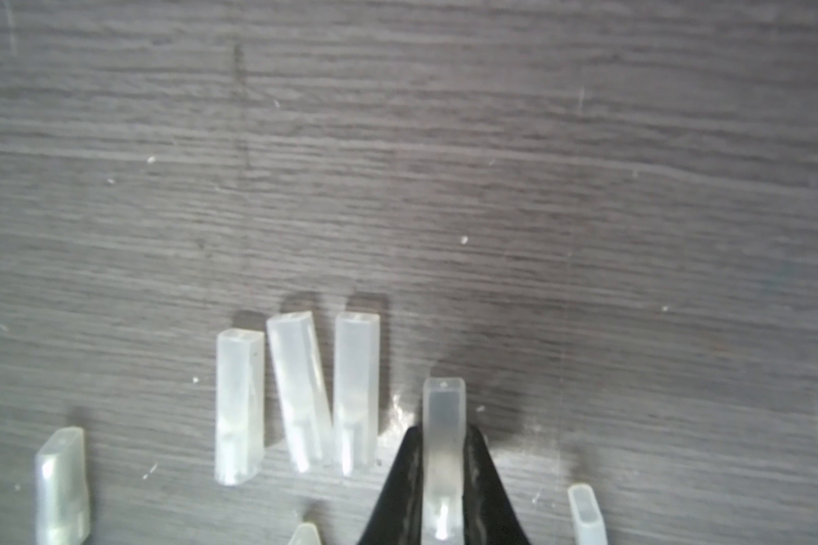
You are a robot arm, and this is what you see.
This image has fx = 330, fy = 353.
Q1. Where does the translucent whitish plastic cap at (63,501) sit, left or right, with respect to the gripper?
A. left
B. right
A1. A. left

